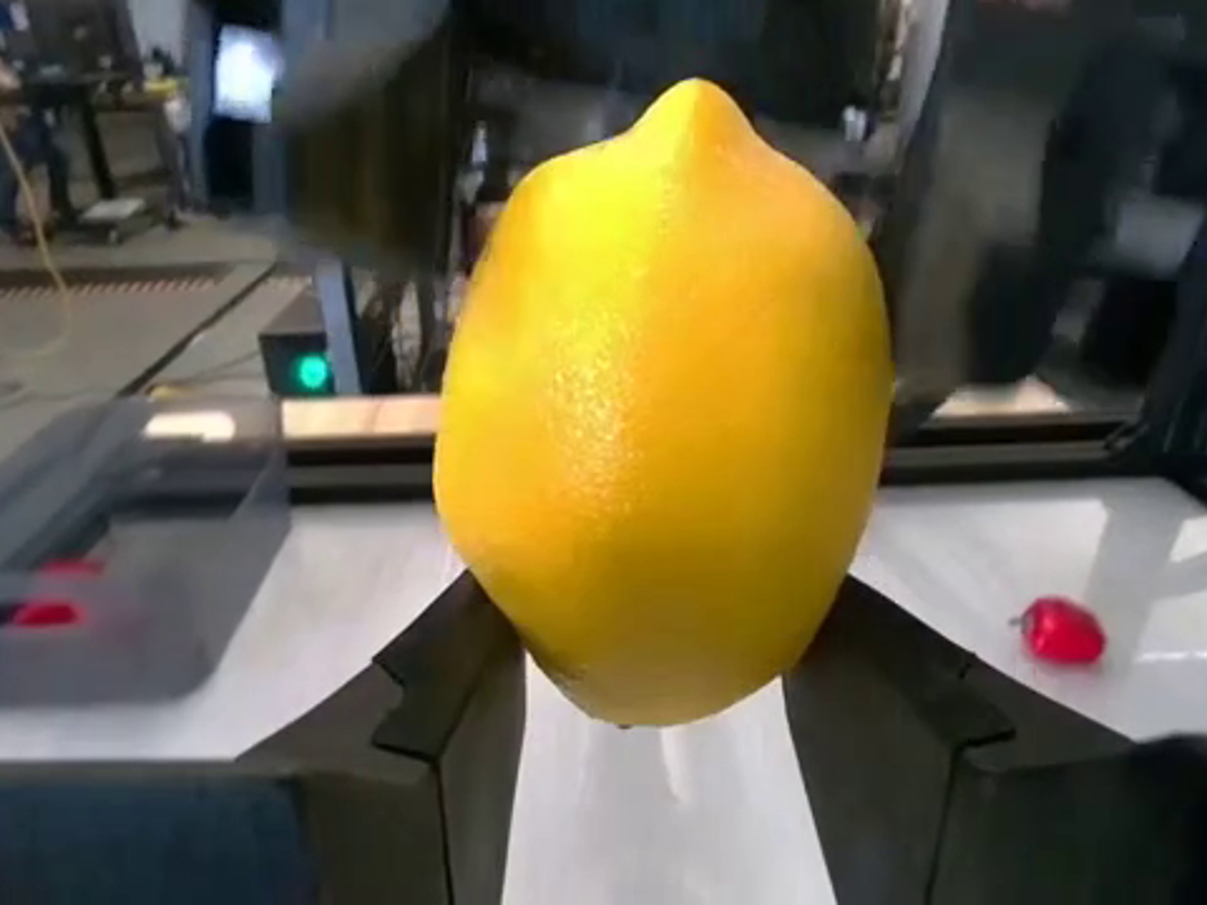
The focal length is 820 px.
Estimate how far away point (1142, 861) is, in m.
0.043
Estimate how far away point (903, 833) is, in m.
0.068
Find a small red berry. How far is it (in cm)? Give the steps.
Position in the image: (1062, 629)
Opposite edges: (1063, 599), (1063, 662)
Span in pixels = 662 - 599 = 63 px
Physical span ≈ 2.9 cm
Distance from the camera = focal length · physical span / span in pixels = 820 · 2.9 / 63 = 37.7 cm
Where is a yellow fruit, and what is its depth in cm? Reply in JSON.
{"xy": [665, 403], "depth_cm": 6.4}
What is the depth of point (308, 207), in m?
0.084
